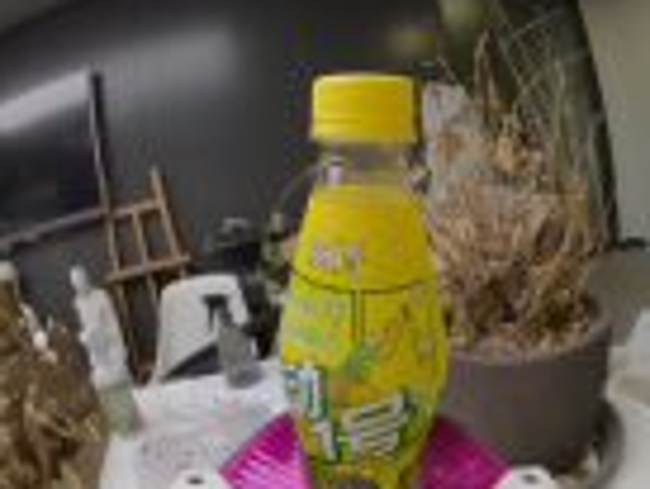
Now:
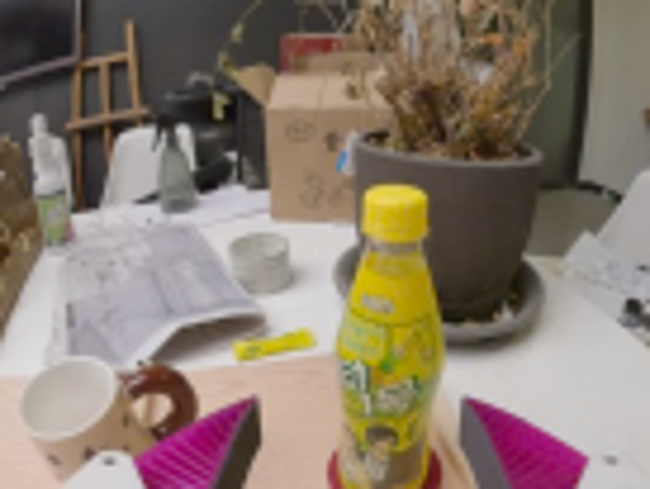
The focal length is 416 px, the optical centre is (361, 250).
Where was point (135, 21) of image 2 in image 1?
[159, 167]
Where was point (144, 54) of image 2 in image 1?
[174, 200]
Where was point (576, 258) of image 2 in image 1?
[639, 340]
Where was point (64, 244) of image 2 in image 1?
[134, 431]
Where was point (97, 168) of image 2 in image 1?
[146, 318]
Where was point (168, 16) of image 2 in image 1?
[191, 159]
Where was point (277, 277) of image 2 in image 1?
hidden
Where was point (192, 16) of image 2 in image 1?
[215, 156]
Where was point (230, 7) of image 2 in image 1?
[251, 142]
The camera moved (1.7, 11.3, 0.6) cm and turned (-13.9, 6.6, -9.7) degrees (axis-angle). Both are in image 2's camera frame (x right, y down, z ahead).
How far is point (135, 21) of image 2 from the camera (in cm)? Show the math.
Same point in image 1: (159, 167)
Lens distortion: too large to triangulate
Depth ≈ 178.5 cm
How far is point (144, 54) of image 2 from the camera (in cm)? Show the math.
Same point in image 1: (174, 200)
Lens distortion: too large to triangulate
Depth ≈ 189.0 cm
